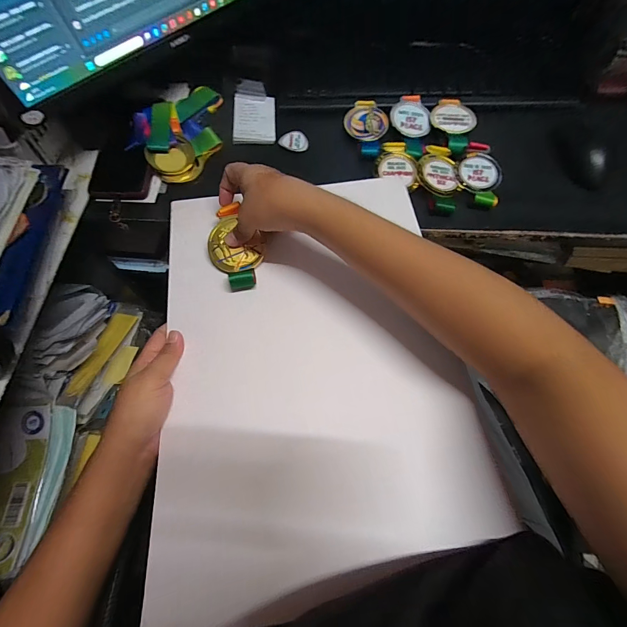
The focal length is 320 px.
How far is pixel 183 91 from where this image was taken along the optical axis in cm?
49.6

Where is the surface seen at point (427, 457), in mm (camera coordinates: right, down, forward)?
(100, 127, 285)

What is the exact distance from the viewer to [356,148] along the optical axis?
46.6cm

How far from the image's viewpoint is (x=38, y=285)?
37.3cm

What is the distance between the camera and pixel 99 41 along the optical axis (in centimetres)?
37.5

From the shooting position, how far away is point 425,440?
0.951 feet

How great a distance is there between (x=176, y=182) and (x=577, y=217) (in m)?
0.55

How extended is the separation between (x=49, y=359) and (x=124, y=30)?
45.5 cm

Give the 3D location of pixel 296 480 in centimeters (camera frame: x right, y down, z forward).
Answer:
(-1.5, 14.7, 28.5)

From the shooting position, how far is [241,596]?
0.778 feet

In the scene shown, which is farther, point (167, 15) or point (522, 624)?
point (167, 15)

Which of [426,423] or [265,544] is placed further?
[426,423]

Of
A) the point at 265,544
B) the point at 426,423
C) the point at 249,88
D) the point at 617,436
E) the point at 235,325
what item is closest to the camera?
the point at 617,436

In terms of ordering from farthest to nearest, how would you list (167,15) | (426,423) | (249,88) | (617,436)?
(249,88)
(167,15)
(426,423)
(617,436)

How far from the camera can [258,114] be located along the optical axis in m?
0.49

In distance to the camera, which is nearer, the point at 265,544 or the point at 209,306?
the point at 265,544

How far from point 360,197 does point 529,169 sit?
0.28 meters

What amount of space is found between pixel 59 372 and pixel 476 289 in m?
0.60

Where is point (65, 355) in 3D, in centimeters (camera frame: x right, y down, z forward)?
(-36.7, 6.2, 47.7)

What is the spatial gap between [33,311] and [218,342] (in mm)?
225

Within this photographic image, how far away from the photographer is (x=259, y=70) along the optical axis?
526 mm

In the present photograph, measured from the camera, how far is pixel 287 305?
353 mm
